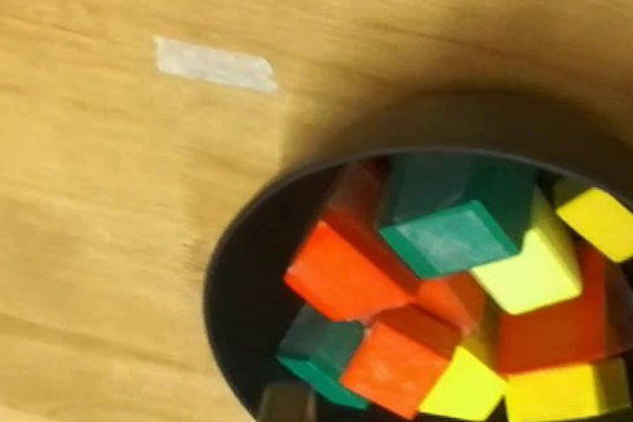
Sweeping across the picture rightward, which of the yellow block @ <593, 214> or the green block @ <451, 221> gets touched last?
the yellow block
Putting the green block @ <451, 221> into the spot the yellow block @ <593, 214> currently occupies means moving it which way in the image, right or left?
right
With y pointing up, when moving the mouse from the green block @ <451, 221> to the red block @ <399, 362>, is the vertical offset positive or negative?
negative
